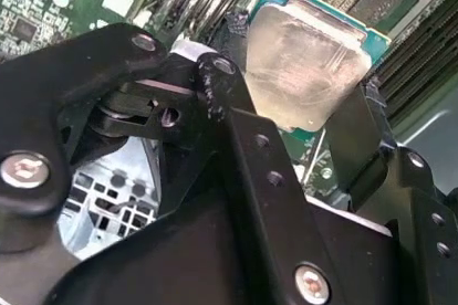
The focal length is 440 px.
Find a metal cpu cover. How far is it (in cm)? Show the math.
Location: (306, 58)
Edges: (247, 37), (346, 92)
Apparent size = √((346 − 247)² + (92 − 37)²) = 113 px
Actual size ≈ 3.9 cm
Distance from the camera = focal length × actual size / apparent size = 440 × 3.9 / 113 = 15.2 cm
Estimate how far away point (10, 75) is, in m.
0.075
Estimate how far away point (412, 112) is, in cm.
26.8
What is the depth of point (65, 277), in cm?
5.7
